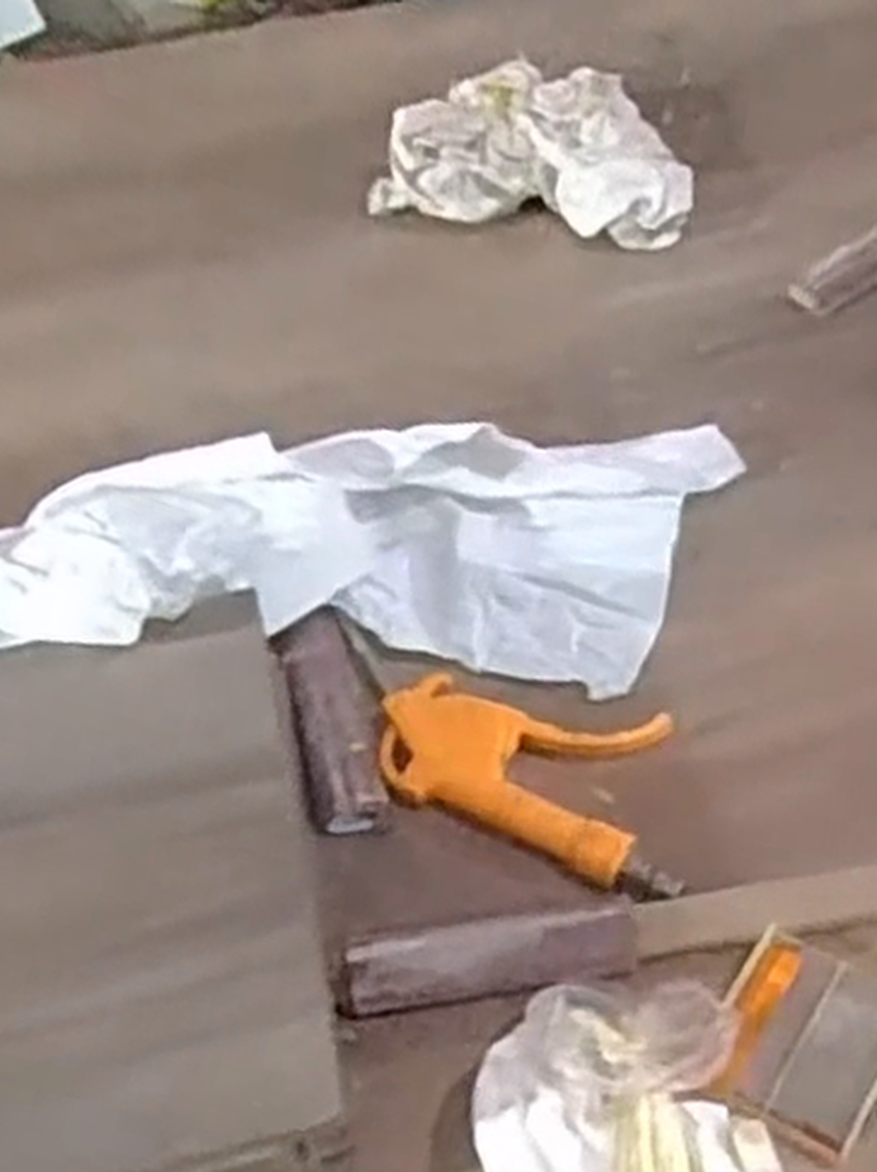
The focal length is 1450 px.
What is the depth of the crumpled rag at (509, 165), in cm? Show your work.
Edges: (388, 132), (692, 172)
Actual size ≈ 18.0 cm
Size in the image = √((692 − 388)² + (172 − 132)²) = 307 px
Depth = focal length × actual size ÷ size in the image = 1450 × 18.0 ÷ 307 = 85.0 cm
